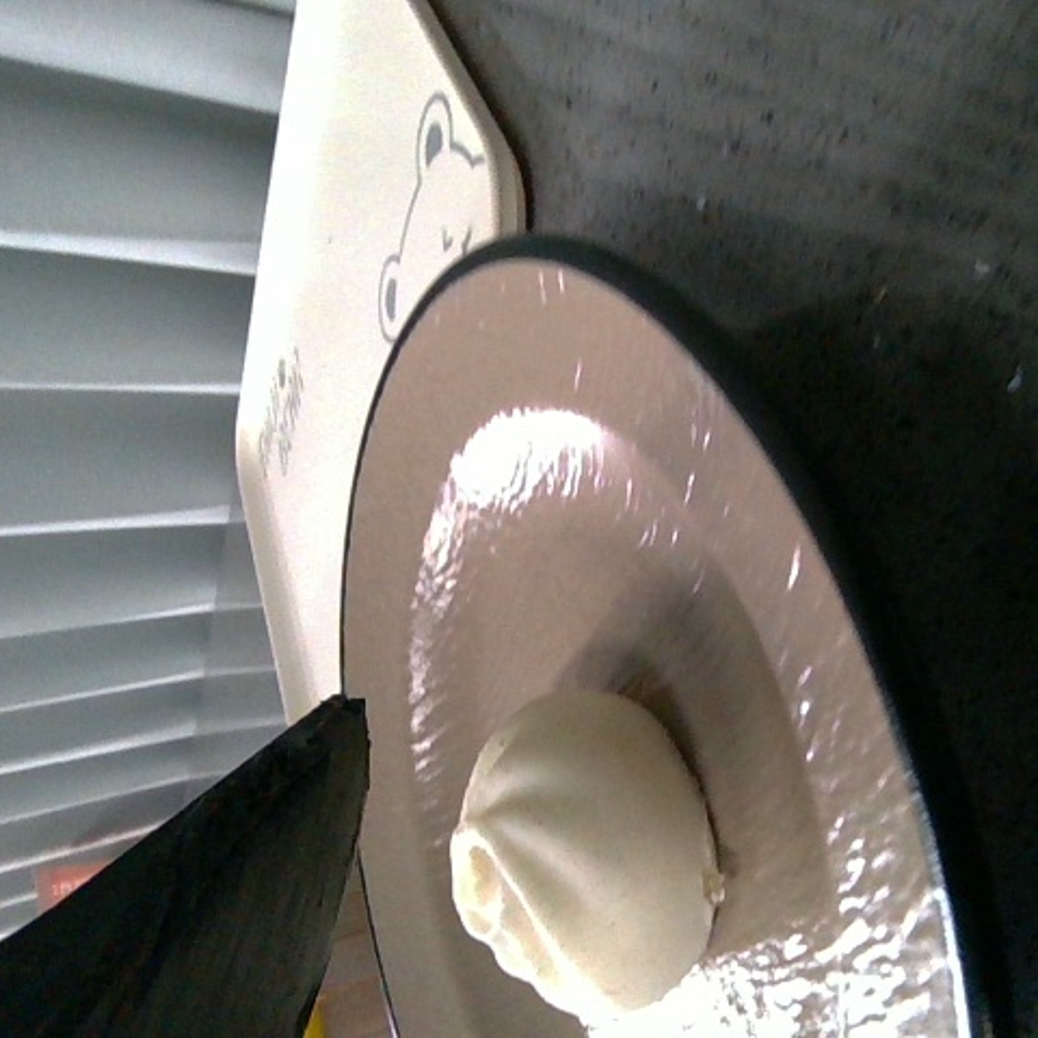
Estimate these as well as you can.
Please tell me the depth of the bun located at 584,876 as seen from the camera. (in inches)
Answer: 5.6 in
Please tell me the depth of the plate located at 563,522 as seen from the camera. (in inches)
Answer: 7.4 in
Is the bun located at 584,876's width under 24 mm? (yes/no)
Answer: no
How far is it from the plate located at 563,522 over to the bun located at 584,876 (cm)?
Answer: 7.6 cm
